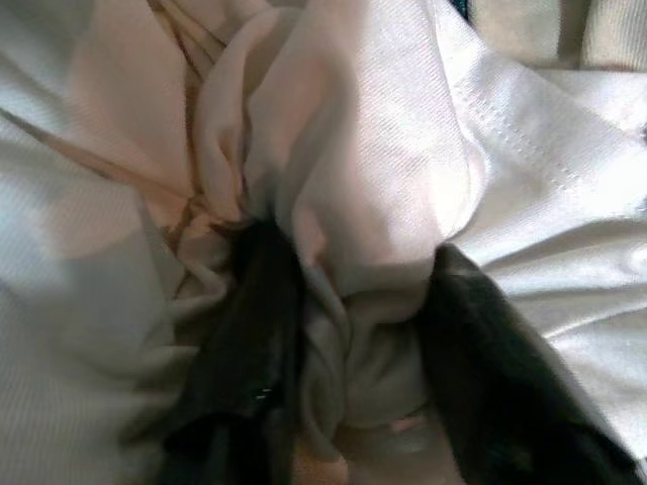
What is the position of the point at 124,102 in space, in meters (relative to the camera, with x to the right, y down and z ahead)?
(-0.034, -0.023, 0.071)

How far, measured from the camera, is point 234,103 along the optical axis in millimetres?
76

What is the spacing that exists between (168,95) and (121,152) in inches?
0.54

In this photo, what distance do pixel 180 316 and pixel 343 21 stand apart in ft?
0.184

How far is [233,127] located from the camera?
0.077 meters

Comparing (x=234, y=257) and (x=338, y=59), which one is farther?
(x=234, y=257)

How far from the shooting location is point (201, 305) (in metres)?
0.071

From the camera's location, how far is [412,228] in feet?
0.233

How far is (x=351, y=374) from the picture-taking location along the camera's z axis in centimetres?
7.3

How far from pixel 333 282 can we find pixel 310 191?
0.019 metres

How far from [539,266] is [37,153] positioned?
3.84 inches

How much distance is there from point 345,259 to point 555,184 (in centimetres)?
5.9

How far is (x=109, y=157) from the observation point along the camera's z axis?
0.070 m

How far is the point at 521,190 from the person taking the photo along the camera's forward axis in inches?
3.60

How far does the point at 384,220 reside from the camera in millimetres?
69

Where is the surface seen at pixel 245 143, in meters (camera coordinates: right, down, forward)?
(-0.015, -0.018, 0.079)

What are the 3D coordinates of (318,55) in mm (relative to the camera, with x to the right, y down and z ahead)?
(0, -29, 67)

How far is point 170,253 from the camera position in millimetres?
80

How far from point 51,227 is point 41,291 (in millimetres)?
11
